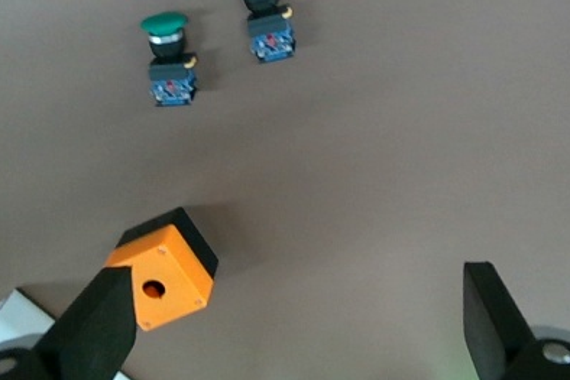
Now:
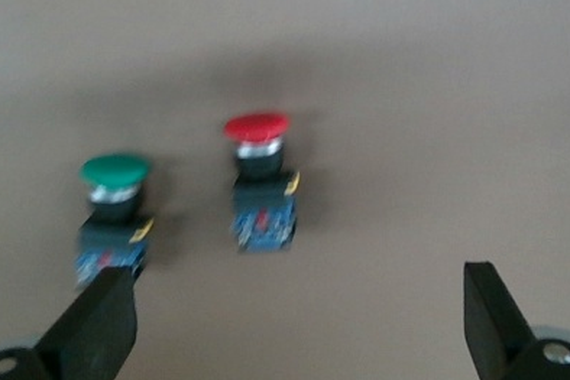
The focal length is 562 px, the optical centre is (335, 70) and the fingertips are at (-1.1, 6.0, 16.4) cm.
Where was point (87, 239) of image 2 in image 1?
[153, 74]
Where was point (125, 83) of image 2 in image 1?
out of view
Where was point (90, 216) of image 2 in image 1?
[152, 57]
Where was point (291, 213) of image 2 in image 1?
[290, 31]
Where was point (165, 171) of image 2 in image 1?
[198, 18]
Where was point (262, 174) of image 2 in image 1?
[264, 7]
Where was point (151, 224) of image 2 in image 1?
[194, 59]
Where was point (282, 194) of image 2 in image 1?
[281, 19]
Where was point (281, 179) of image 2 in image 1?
[279, 10]
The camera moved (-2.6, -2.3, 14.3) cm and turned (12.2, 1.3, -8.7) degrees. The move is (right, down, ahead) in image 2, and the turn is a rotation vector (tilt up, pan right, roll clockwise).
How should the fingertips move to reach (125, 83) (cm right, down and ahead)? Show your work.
Same point in image 1: out of view, so can't triangulate
Estimated depth ≈ 34.9 cm
Right of the camera ≈ -13.2 cm
Down from the camera ≈ 0.8 cm
Offset = (right, down, depth) − fingertips = (-13.2, 0.8, 34.9) − (-1.1, 6.0, 16.4) = (-12.1, -5.2, 18.5) cm
Would closing now pinch that exact spot? no
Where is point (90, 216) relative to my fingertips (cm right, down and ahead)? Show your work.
Same point in image 1: (152, 57)
Lens distortion: small
With the camera's turn undone = (152, 57) rotated by (-12.2, -1.3, 8.7) degrees = (130, 148)
Disparity in y = 148 − 216 = -68 px
Pixels from centre = 148 − 70 = 78 px
Depth = (focal length × move down − pixels from centre × move ahead) / disparity = (562 × (-2.3) − 78 × 14.3) / (-68) = (-1292.6 − 1115.4) / (-68) = -2408 / (-68) = 35.4 cm
Right of the camera ≈ -15.6 cm
Down from the camera ≈ 9.3 cm
Offset = (right, down, depth) − fingertips = (-15.6, 9.3, 35.4) − (-1.1, 6.0, 16.4) = (-14.5, 3.3, 19.0) cm
Would closing now pinch that exact spot? no
